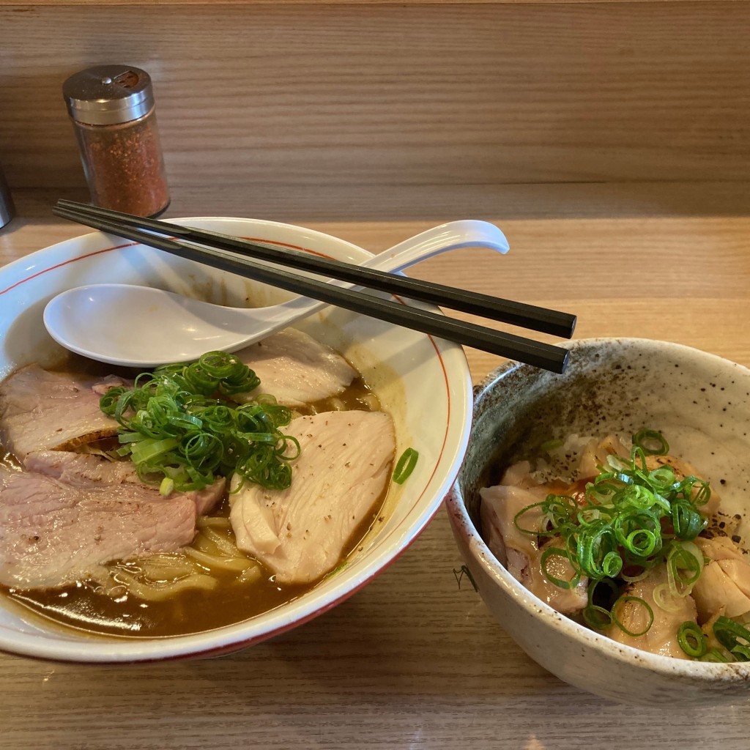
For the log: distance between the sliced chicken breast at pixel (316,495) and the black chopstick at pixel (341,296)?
7.8 centimetres

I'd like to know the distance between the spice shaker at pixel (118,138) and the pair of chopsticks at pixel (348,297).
20.8 centimetres

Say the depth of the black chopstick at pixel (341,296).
40.2 centimetres

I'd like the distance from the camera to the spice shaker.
53.9 centimetres

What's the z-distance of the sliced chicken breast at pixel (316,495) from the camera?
39.9 centimetres

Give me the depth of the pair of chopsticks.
40.1 centimetres

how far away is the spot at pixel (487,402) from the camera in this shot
40.8 centimetres

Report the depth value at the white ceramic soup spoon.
45.0 centimetres

